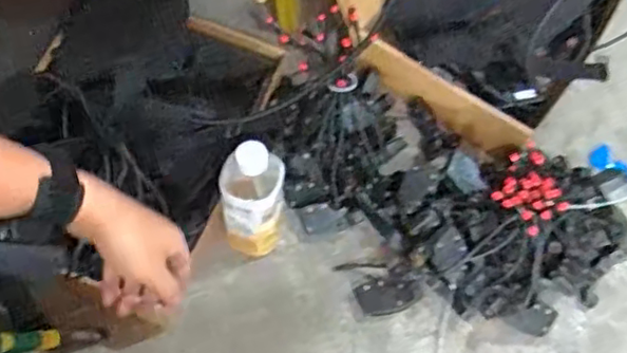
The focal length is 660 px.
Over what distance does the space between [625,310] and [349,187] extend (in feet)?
1.229

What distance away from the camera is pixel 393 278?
801 millimetres

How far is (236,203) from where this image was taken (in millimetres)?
693

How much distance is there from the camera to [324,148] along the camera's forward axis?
2.817ft

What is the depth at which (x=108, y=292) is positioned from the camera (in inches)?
22.60

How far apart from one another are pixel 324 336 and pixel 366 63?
1.163ft

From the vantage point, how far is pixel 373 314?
790mm

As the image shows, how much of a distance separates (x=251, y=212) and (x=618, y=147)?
54.9 centimetres

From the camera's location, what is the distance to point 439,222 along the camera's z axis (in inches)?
30.20

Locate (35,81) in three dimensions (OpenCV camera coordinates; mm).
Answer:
(-288, -98, 687)

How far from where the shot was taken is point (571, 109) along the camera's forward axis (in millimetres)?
937

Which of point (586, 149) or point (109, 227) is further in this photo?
point (586, 149)

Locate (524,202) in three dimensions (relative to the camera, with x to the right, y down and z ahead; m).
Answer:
(0.214, 0.026, 0.675)

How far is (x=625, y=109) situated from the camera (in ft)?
3.096

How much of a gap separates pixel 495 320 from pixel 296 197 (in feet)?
0.927

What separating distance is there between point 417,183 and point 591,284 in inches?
9.47

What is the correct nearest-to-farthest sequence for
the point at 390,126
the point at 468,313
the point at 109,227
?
the point at 109,227
the point at 468,313
the point at 390,126

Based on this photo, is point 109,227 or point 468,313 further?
point 468,313

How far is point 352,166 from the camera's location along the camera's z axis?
32.95 inches

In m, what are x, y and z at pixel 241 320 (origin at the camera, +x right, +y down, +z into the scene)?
(-0.085, 0.170, 0.781)

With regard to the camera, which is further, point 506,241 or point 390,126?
point 390,126

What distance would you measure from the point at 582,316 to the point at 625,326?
5.5cm

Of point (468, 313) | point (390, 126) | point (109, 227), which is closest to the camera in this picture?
point (109, 227)
